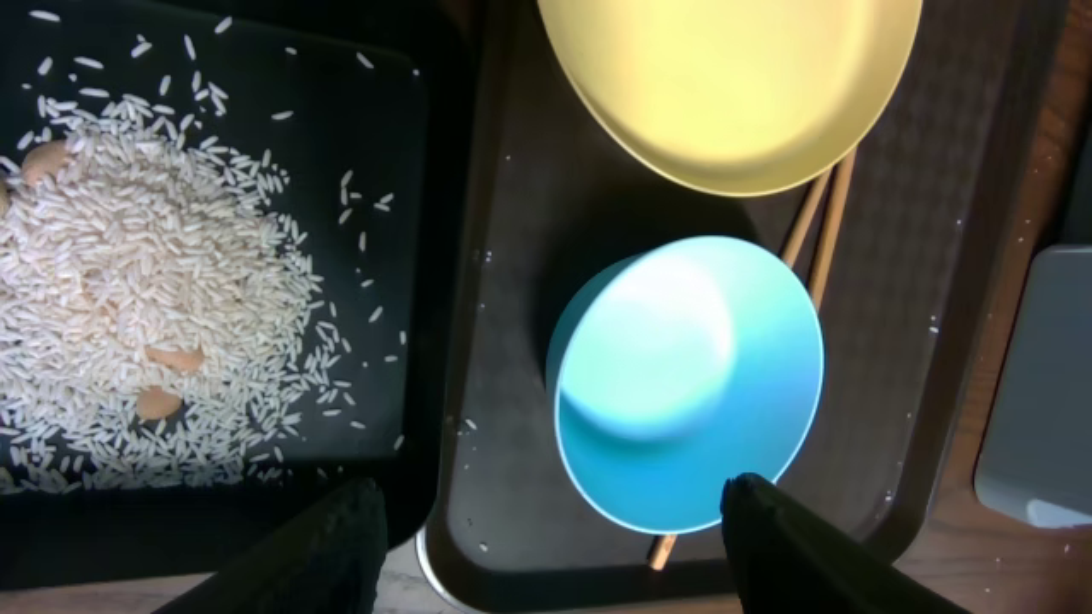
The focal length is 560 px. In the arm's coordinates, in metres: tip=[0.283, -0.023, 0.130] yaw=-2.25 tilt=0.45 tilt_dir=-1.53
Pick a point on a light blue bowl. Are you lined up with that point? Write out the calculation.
Light blue bowl: at (685, 360)
Where the gripper would land: (439, 350)
Gap right in the picture ≈ 0.117 m
Gap up in the picture ≈ -0.017 m
Picture right, in the arm's axes = (cos(yaw), sin(yaw)) = (cos(-2.25), sin(-2.25)) = (-0.628, -0.778)
Picture up, in the arm's axes = (-sin(yaw), cos(yaw)) = (0.778, -0.628)
Move = gap right × picture right + gap up × picture up = 0.117 × (-0.628, -0.778) + (-0.017) × (0.778, -0.628) = (-0.087, -0.080) m
Goal = tip + move = (0.283, -0.023) + (-0.087, -0.080) = (0.196, -0.103) m
Length of the move = √((-0.087)² + (-0.080)²) = 0.118 m
Lined up (within 0.02 m)? 0.118 ≥ 0.02, so no
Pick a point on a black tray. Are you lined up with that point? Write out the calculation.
Black tray: at (381, 121)
Where the gripper would land: (439, 350)
Gap right in the picture ≈ -0.017 m
Gap up in the picture ≈ 0.083 m
Picture right, in the arm's axes = (cos(yaw), sin(yaw)) = (cos(-2.25), sin(-2.25)) = (-0.628, -0.778)
Picture up, in the arm's axes = (-sin(yaw), cos(yaw)) = (0.778, -0.628)
Move = gap right × picture right + gap up × picture up = -0.017 × (-0.628, -0.778) + 0.083 × (0.778, -0.628) = (0.075, -0.039) m
Goal = tip + move = (0.283, -0.023) + (0.075, -0.039) = (0.358, -0.062) m
Length of the move = √(0.075² + (-0.039)²) = 0.085 m
Lined up (within 0.02 m)? 0.085 ≥ 0.02, so no
